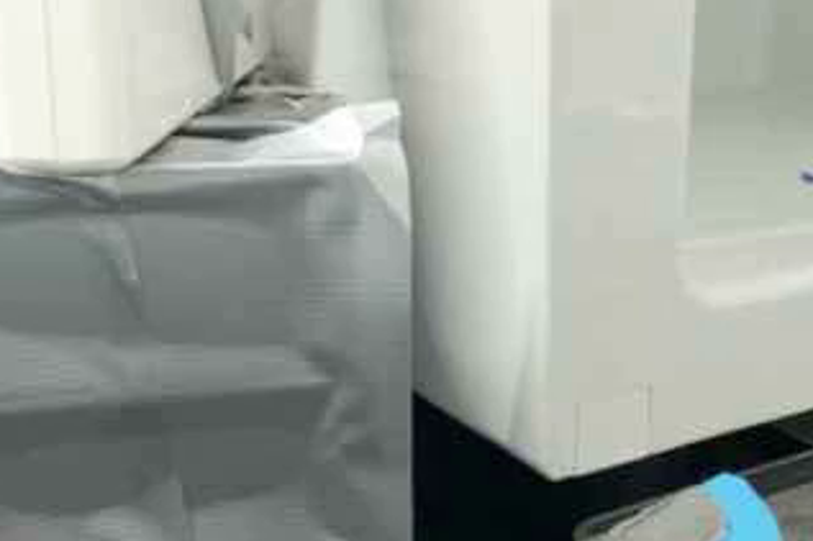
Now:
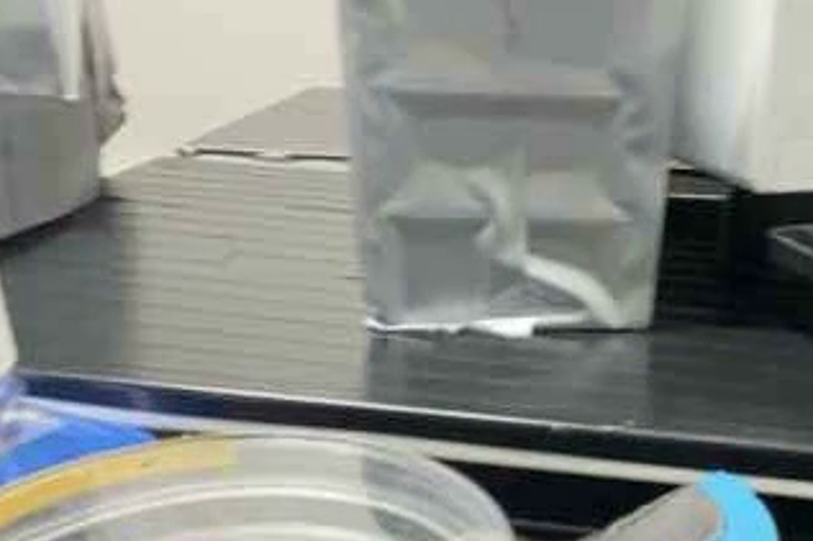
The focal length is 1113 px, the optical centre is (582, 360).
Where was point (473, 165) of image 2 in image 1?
[93, 511]
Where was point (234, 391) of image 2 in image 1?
out of view
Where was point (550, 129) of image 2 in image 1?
[217, 442]
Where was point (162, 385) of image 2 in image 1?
out of view
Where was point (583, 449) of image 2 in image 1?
out of view
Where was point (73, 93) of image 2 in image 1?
out of view
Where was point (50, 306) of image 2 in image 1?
out of view
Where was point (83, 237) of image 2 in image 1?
out of view
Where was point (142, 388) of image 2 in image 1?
out of view
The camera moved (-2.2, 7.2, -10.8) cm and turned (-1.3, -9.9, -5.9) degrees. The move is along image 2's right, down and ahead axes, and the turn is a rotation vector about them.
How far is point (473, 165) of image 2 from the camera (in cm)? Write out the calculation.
Same point in image 1: (93, 511)
Lens distortion: small
Corrected for the turn = (93, 511) rotated by (1.3, 9.9, 5.9) degrees = (298, 439)
Parallax in y = 439 - 165 = 274 px
Pixels from centre = 439 - 360 = 79 px
Depth = (focal length * move down - pixels from centre * move ahead) / parallax = (1113 * 7.2 - 79 * (-10.8)) / 274 = (8013.6 - (-853.2)) / 274 = 8866.8 / 274 = 32.4 cm
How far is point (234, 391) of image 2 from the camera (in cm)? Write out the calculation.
Same point in image 1: out of view, so can't triangulate
Estimated depth: about 29.7 cm
